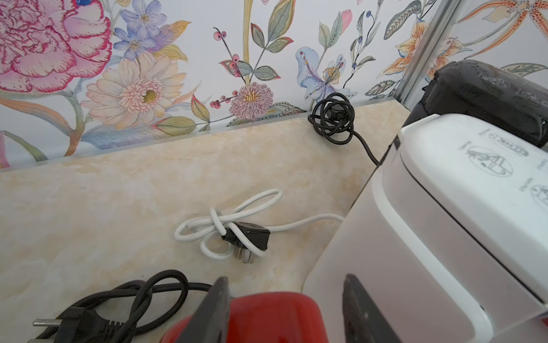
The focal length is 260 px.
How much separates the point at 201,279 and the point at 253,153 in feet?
0.67

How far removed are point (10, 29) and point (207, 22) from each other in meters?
0.21

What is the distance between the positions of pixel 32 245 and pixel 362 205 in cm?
34.8

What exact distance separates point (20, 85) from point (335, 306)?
0.42 m

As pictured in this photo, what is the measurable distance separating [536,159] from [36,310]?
1.367 feet

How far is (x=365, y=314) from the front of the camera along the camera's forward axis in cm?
7.7

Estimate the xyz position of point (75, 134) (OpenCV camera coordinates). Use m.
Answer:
(-0.286, -0.052, 0.389)

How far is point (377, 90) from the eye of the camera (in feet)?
2.20

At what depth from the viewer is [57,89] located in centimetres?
33.7

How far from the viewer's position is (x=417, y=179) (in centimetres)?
14.5

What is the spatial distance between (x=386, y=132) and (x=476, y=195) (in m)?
0.47

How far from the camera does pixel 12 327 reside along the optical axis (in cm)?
25.9

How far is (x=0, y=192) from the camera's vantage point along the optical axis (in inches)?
13.25

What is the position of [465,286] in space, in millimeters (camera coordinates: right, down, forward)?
(101, 56, 137)

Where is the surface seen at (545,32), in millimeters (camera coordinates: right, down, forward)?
(517, -247, 440)

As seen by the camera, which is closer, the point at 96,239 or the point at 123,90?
the point at 96,239

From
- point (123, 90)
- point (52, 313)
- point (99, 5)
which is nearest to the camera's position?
point (52, 313)

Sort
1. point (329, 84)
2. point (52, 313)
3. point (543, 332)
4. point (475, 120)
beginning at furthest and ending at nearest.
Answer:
point (329, 84) > point (52, 313) > point (475, 120) > point (543, 332)

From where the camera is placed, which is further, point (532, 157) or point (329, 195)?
point (329, 195)

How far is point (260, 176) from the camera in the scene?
1.375 ft

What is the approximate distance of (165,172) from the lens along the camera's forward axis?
0.39 m

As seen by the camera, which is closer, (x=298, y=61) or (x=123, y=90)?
(x=123, y=90)

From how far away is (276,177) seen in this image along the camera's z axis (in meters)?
0.42
